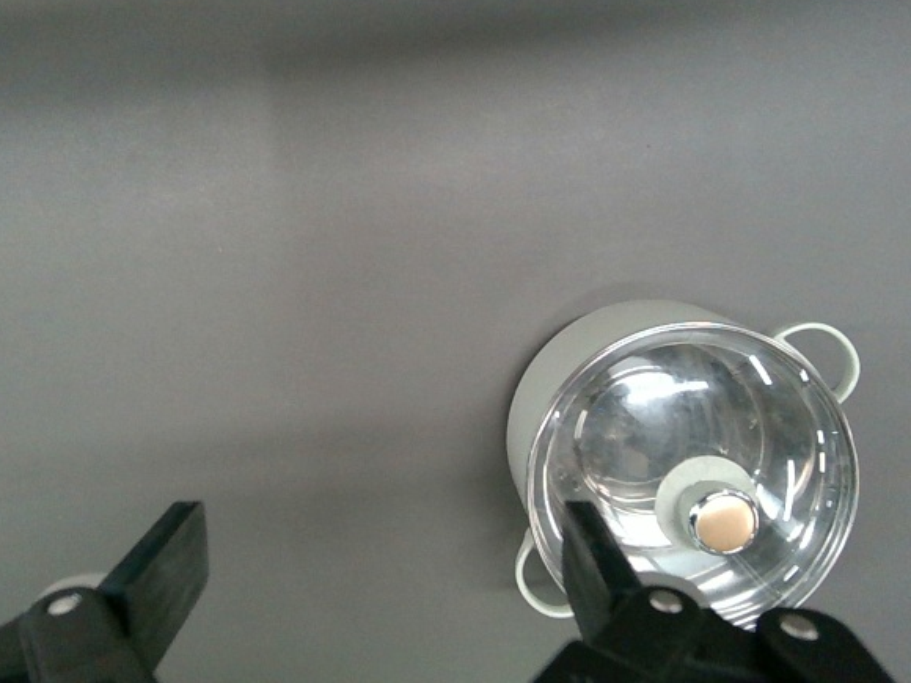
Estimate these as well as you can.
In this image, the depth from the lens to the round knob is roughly 385 mm.
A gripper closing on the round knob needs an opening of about 43 mm.
